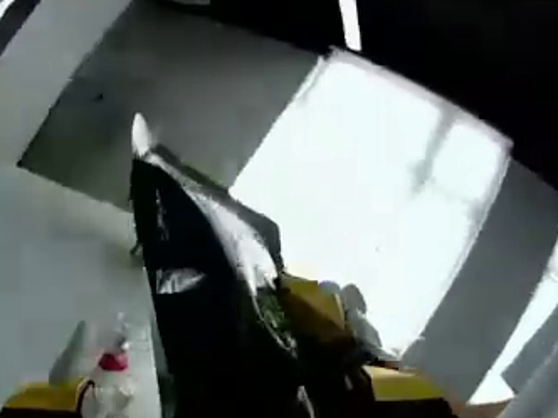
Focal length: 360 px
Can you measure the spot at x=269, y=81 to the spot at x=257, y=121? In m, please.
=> 0.4
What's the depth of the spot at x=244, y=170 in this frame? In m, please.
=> 2.8
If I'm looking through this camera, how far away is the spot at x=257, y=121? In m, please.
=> 2.9
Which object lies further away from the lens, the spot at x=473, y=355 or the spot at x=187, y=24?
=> spot at x=187, y=24
